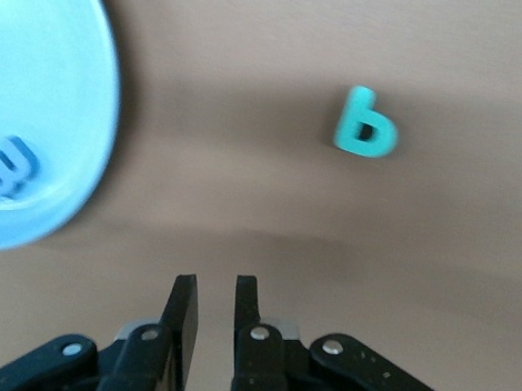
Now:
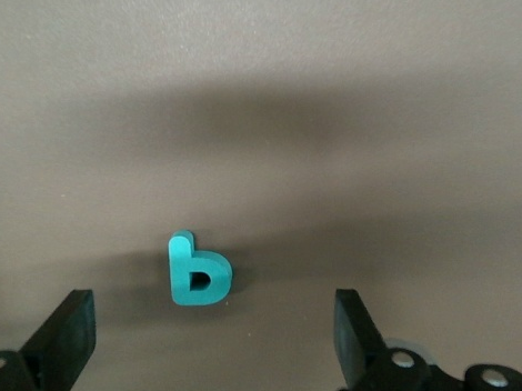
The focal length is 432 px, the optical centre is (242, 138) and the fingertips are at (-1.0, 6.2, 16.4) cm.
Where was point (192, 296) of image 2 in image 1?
[355, 144]
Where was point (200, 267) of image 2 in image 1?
[373, 121]
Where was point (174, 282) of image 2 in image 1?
[342, 126]
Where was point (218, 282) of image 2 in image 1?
[383, 140]
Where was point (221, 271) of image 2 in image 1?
[390, 132]
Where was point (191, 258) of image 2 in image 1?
[368, 110]
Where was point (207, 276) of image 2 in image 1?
[376, 131]
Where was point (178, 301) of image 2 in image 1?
[339, 144]
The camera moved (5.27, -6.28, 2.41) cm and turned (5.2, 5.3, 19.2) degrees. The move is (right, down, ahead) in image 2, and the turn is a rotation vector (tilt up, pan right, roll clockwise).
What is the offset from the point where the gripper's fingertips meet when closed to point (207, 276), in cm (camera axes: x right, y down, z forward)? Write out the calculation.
Match in image 1: (376, 131)
Lens distortion: small
Without the rotation = (376, 131) rotated by (-5.2, -5.3, -19.2) degrees = (331, 133)
Parallax in y = 133 - 276 = -143 px
Pixels from centre = 133 - 138 = -5 px
Depth = (focal length × move down - pixels from centre × move ahead) / parallax = (432 × (-6.28) - (-5) × 2.41) / (-143) = (-2712.96 - (-12.05)) / (-143) = -2700.91 / (-143) = 18.9 cm
Right of the camera = (x - centre x) × depth / focal length = (207 - 242) × 18.9 / 432 = -1.5 cm
Down from the camera = (y - centre y) × depth / focal length = (276 - 138) × 18.9 / 432 = 6.0 cm
From the fingertips = (right, down, depth) - fingertips = (-1.5, 6.0, 18.9) - (-1.0, 6.2, 16.4) = (-0.5, -0.2, 2.5) cm
Would closing now pinch that exact spot? no
